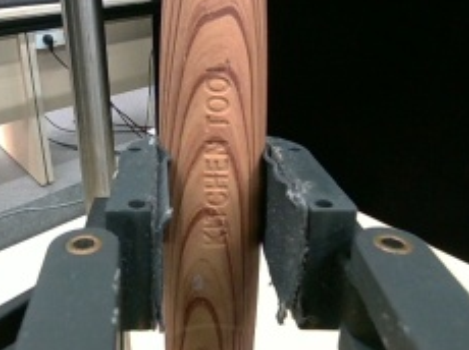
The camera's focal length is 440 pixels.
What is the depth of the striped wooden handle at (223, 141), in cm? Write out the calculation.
Physical size ~ 2.4 cm
Edge pixels: (160, 141), (264, 141)
Size in pixels = 264 - 160 = 104 px
Depth = focal length * physical size / size in pixels = 440 * 2.4 / 104 = 10.2 cm
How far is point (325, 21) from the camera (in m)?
1.31
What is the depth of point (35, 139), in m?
2.05
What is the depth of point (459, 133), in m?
1.08
